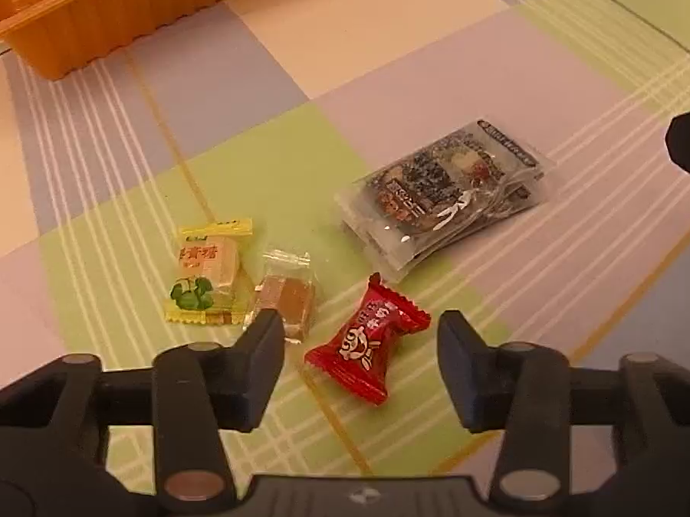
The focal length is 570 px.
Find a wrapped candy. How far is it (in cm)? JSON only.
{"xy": [366, 351], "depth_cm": 17.8}
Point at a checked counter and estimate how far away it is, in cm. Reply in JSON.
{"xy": [415, 21], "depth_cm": 32.2}
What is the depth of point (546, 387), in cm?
8.4
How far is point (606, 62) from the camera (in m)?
0.298
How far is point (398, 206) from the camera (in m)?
0.211
